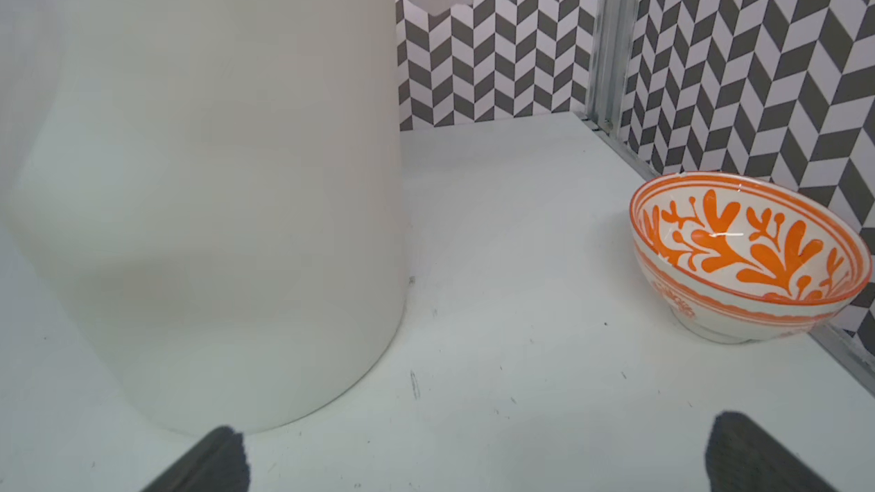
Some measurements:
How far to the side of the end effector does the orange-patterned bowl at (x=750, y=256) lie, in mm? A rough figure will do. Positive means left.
-191

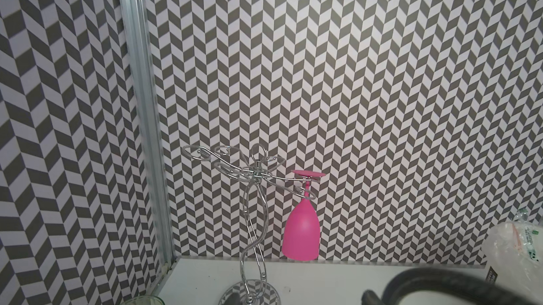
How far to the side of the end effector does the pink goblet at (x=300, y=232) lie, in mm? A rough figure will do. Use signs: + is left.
-19

